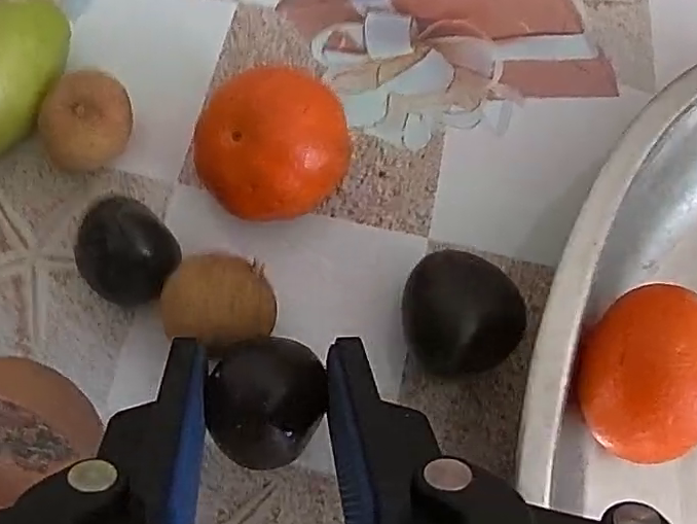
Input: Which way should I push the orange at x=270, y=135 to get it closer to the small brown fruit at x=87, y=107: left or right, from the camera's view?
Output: left
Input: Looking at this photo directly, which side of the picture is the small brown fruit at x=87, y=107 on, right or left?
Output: left
